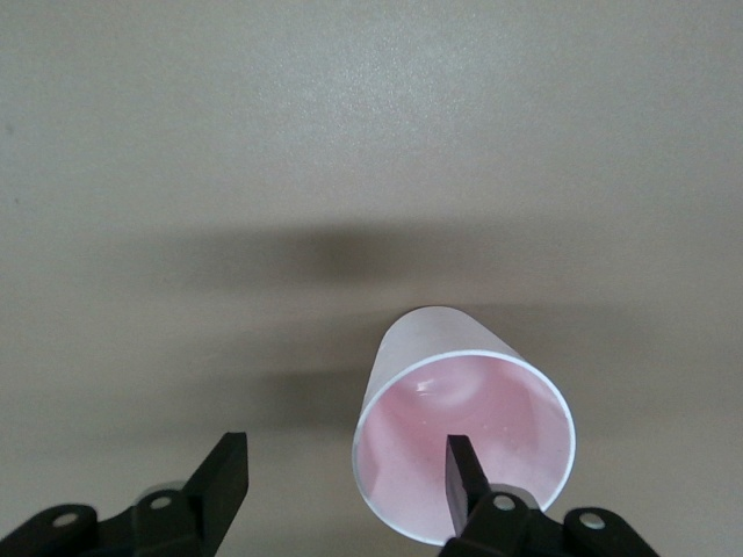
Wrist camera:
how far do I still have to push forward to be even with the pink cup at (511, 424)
2.8 centimeters
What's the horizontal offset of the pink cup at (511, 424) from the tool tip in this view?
6.9 centimeters right
